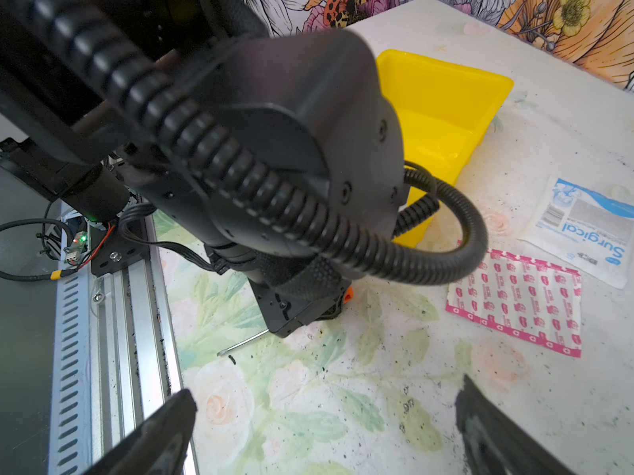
- nearest to gripper (the white-and-blue surgical packet at [587, 230] | the red-and-white patterned packet at [516, 300]): the red-and-white patterned packet
- planar gripper move to the yellow bin at [446, 103]: right 18 centimetres; up 9 centimetres
- depth at the yellow bin at [446, 103]: 38 centimetres
